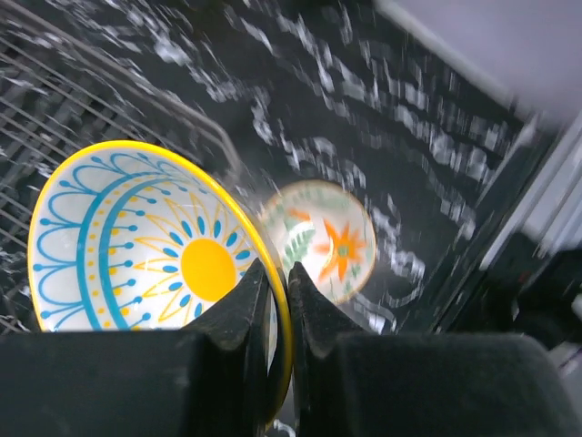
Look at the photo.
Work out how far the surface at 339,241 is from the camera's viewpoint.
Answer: Approximately 380 mm.
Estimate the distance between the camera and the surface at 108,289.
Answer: Approximately 170 mm.
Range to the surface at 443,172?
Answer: Approximately 433 mm.
